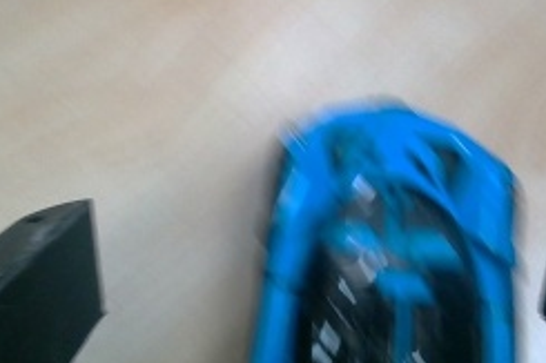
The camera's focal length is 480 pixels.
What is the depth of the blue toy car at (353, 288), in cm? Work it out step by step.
Physical size: about 6.2 cm
Endpoints: (261, 288), (513, 288)
Size in the image = 513 - 261 = 252 px
Distance = focal length * physical size / size in the image = 480 * 6.2 / 252 = 11.8 cm
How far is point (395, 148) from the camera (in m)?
0.135
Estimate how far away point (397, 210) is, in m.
0.125
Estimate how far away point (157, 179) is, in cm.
15.4
